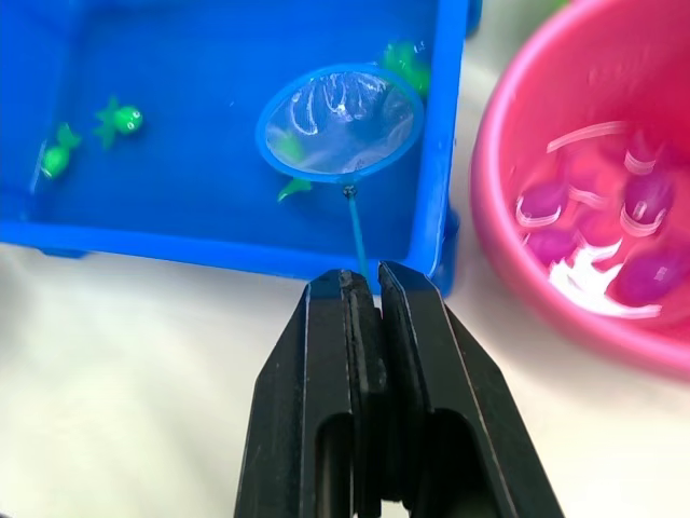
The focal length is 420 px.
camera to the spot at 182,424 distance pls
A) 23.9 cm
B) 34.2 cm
A
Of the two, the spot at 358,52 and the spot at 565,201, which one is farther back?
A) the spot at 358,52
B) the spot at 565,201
A
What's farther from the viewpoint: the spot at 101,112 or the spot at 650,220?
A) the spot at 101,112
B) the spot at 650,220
A
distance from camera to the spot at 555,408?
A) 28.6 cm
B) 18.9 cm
B
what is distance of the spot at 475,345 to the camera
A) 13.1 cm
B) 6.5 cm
B
